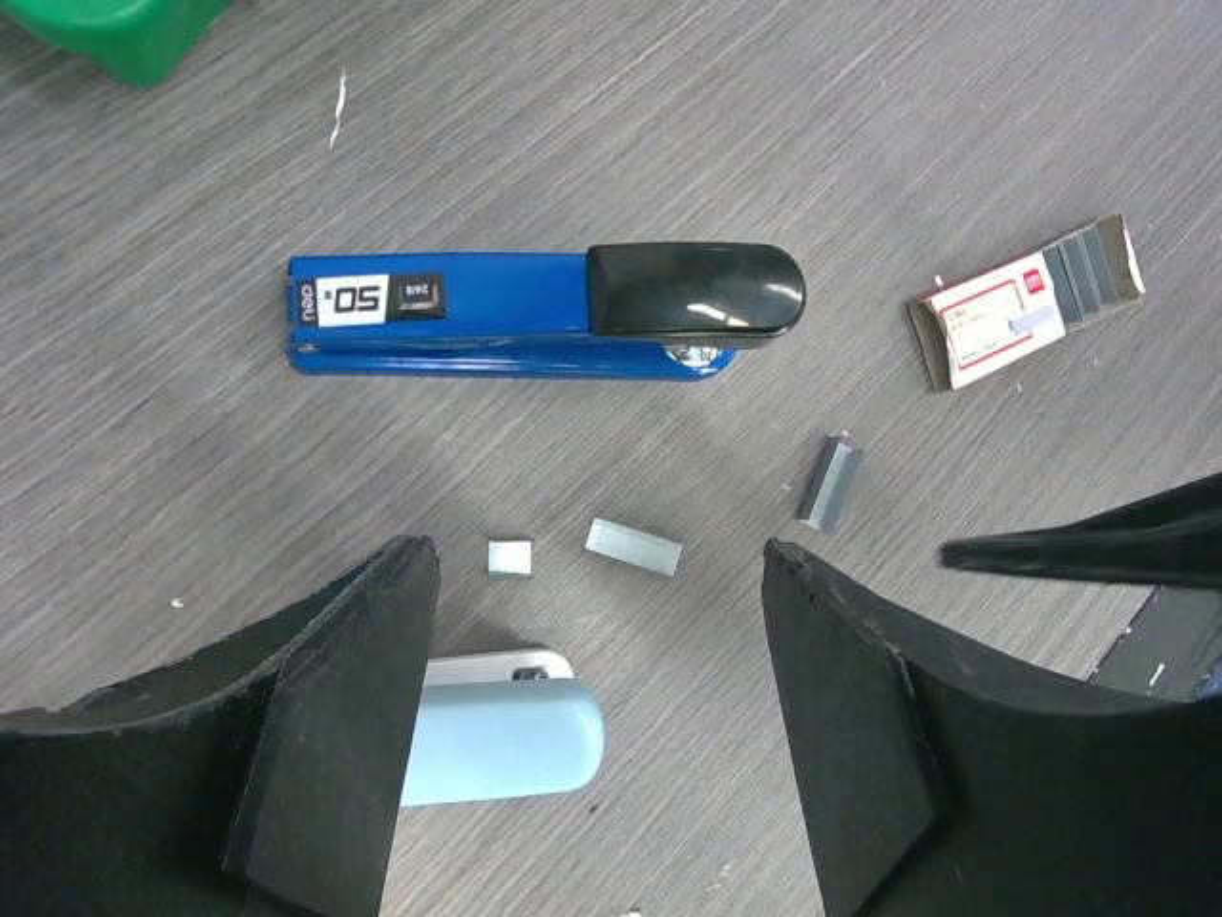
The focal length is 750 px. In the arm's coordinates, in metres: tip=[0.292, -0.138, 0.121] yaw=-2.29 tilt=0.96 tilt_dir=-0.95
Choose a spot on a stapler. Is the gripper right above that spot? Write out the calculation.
Stapler: pixel (642, 310)
Going straight down, the gripper lands at: (498, 531)
Offset right in the image ~ 0.029 m
Offset up in the image ~ 0.063 m
Image right, in the arm's axes = (cos(yaw), sin(yaw)) = (cos(-2.29), sin(-2.29)) = (-0.659, -0.752)
Image up, in the arm's axes = (-sin(yaw), cos(yaw)) = (0.752, -0.659)
Move = offset right * image right + offset up * image up = 0.029 * (-0.659, -0.752) + 0.063 * (0.752, -0.659) = (0.028, -0.063) m
Target = tip + move = (0.292, -0.138) + (0.028, -0.063) = (0.320, -0.201) m
Distance to move = sqrt(0.028**2 + (-0.063)**2) = 0.069 m
Lined up (within 0.02 m)? 0.069 >= 0.02, so no
